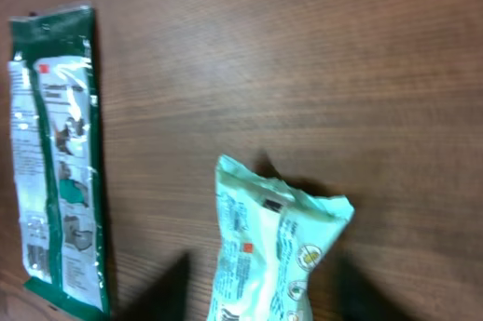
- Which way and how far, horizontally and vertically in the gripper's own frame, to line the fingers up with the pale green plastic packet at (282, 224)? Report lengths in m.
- Right: 0.009 m; down: 0.020 m.
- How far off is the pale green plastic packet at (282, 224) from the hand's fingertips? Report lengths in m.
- 0.050 m.
